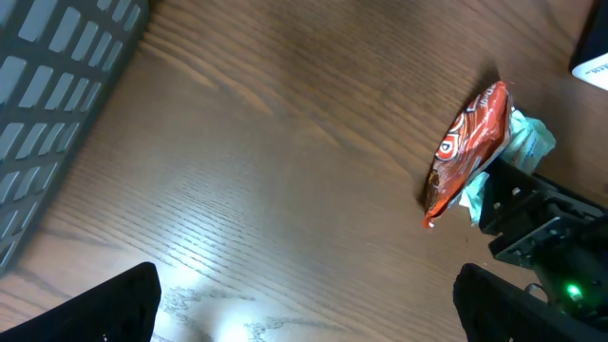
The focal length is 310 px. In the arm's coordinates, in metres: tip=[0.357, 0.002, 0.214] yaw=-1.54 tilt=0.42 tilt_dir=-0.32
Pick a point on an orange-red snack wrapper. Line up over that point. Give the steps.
Orange-red snack wrapper: pixel (478, 137)
Where the gripper would land: (272, 190)
Offset right in the image ≈ 0.206 m
Offset up in the image ≈ 0.058 m
Image right, in the arm's axes = (cos(yaw), sin(yaw)) = (cos(-1.54), sin(-1.54)) = (0.031, -1.000)
Image up, in the arm's axes = (-sin(yaw), cos(yaw)) = (1.000, 0.031)
Move = offset right × image right + offset up × image up = 0.206 × (0.031, -1.000) + 0.058 × (1.000, 0.031) = (0.064, -0.204) m
New position = tip + move = (0.357, 0.002) + (0.064, -0.204) = (0.421, -0.202) m
Length of the move = √(0.064² + (-0.204)²) = 0.214 m
Lined up before the move (within 0.02 m)? 0.214 ≥ 0.02, so no
